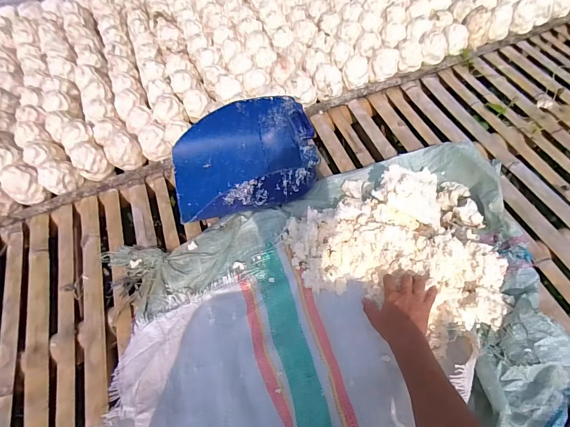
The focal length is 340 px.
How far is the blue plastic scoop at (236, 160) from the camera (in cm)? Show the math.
Opposite edges: (173, 169), (314, 137)
True size ≈ 35.4 cm
Size in the image = √((314 - 173)² + (169 - 137)²) = 145 px
Distance = focal length × true size / size in the image = 340 × 35.4 / 145 = 83.0 cm
